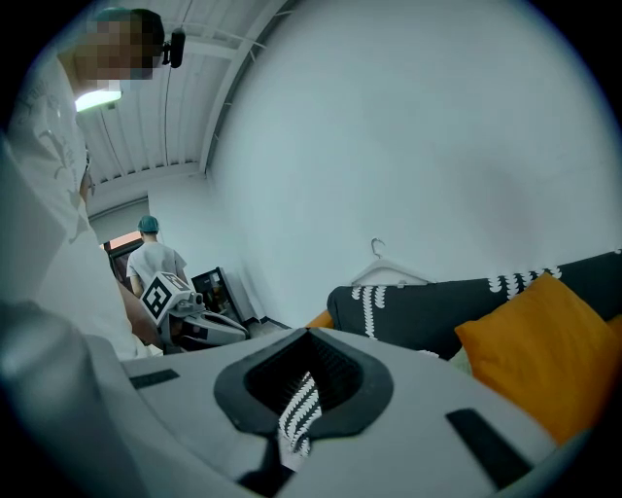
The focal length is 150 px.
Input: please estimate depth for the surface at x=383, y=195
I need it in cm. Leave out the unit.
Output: 53.9
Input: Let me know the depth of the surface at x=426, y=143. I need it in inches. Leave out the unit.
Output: 14.2
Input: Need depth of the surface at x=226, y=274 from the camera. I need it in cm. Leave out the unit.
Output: 189.0
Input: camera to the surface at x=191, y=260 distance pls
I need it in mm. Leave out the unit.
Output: 1631
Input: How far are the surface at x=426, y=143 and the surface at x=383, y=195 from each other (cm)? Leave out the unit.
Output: 25.3
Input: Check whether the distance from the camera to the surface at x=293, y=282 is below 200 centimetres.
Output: Yes.
